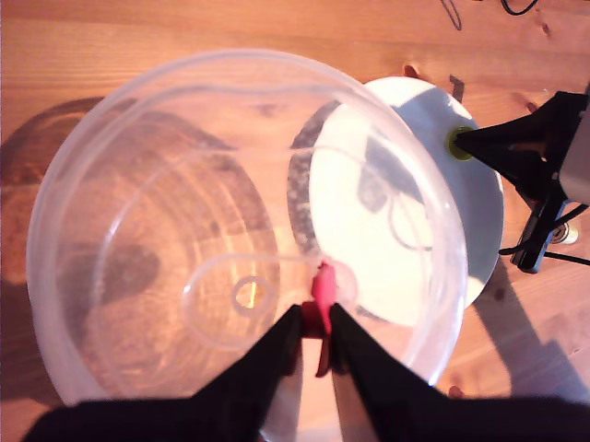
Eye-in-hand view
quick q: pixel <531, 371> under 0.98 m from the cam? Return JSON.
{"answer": true}
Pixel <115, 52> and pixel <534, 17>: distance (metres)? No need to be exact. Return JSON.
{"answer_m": 0.44}
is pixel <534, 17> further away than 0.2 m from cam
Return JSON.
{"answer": true}
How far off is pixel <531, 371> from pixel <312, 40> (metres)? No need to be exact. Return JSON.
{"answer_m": 0.37}
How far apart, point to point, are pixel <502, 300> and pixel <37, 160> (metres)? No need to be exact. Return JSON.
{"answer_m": 0.39}
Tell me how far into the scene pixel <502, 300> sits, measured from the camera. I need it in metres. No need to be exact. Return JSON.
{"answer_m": 0.40}
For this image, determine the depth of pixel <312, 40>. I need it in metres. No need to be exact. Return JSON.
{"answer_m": 0.33}
